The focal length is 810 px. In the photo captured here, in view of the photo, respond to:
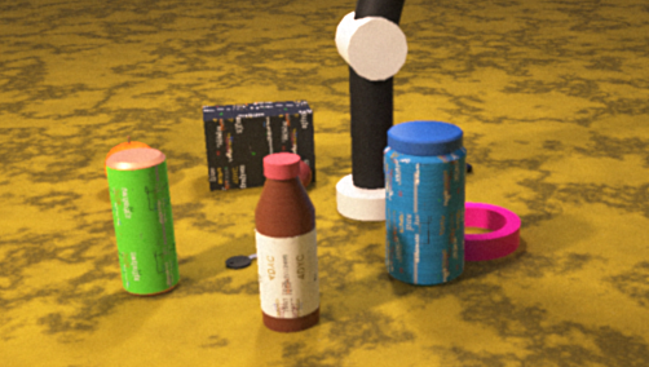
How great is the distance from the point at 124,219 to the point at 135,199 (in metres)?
0.023

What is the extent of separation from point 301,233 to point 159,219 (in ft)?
0.516

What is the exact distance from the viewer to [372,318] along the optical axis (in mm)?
727

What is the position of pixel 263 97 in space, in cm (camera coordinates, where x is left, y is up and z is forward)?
(11.3, 15.9, 151.7)

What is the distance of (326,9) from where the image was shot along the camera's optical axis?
2.580 metres

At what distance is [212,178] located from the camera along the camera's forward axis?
105.0 centimetres

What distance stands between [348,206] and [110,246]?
265mm

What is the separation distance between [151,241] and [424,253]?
254mm

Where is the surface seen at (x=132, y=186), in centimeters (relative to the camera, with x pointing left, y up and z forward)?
(17.2, -0.3, 74.7)

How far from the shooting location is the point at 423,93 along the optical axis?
4.951 ft

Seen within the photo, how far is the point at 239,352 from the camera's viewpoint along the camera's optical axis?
0.686 metres

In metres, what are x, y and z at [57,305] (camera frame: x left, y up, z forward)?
(0.248, -0.114, 0.781)

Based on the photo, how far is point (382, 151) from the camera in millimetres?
923

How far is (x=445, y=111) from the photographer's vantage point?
138.3 cm

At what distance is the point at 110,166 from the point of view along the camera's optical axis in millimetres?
749

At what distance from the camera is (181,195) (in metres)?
1.044
